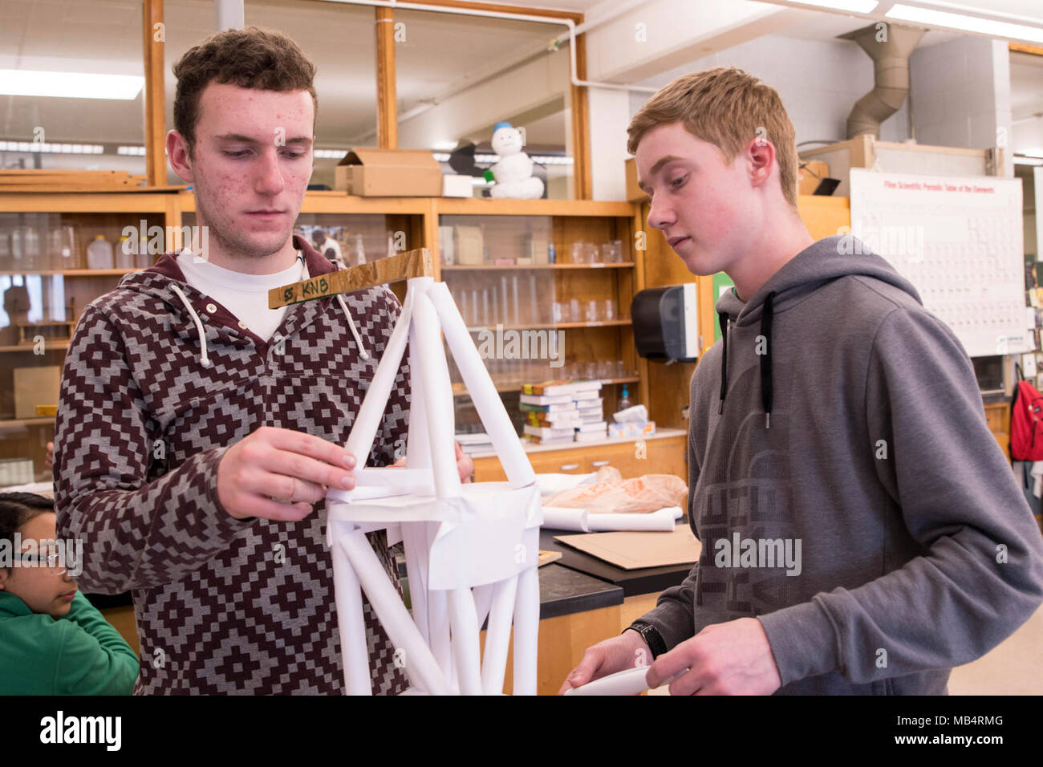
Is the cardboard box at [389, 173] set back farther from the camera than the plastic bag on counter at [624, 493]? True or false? True.
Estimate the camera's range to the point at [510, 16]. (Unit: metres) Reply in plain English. Measured from the camera, the point at [510, 16] is 5.444 m away.
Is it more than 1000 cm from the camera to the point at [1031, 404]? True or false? False.
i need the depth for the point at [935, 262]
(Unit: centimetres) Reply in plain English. The camera sees the point at [935, 262] at a depth of 567.7 cm.
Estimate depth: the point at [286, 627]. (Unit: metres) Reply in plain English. Along the camera's viewing axis, the point at [286, 627] is 2.343 m out.
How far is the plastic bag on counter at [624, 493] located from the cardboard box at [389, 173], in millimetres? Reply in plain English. The direct distance between the plastic bag on counter at [624, 493] and the cardboard box at [389, 173] works out to 1882 mm.
